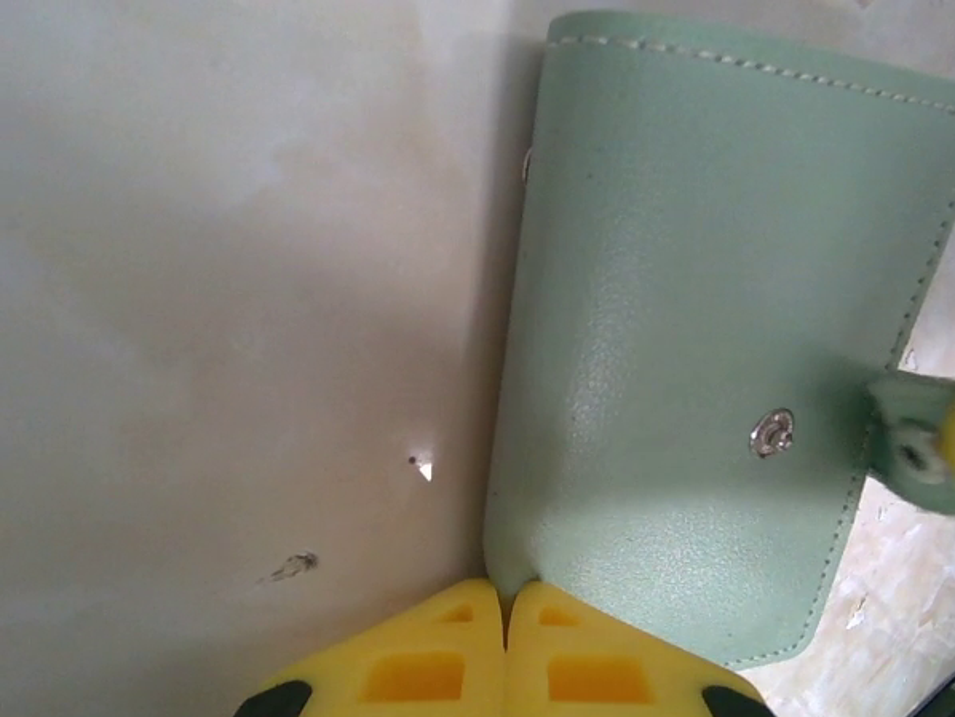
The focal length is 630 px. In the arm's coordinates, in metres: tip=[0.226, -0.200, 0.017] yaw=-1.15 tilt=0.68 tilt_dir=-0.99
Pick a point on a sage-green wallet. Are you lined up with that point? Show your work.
Sage-green wallet: at (743, 198)
Spot straight below the gripper: (480, 596)
Offset right in the image ≈ 0.026 m
Offset up in the image ≈ 0.060 m
Image right, in the arm's axes = (cos(yaw), sin(yaw)) = (cos(-1.15), sin(-1.15)) = (0.408, -0.913)
Image up, in the arm's axes = (-sin(yaw), cos(yaw)) = (0.913, 0.408)
Move = offset right * image right + offset up * image up = 0.026 * (0.408, -0.913) + 0.060 * (0.913, 0.408) = (0.065, 0.001) m
Target = tip + move = (0.226, -0.200) + (0.065, 0.001) = (0.291, -0.199) m
Length of the move = sqrt(0.065^2 + 0.001^2) = 0.065 m
Lined up (within 0.02 m)? 0.065 >= 0.02, so no
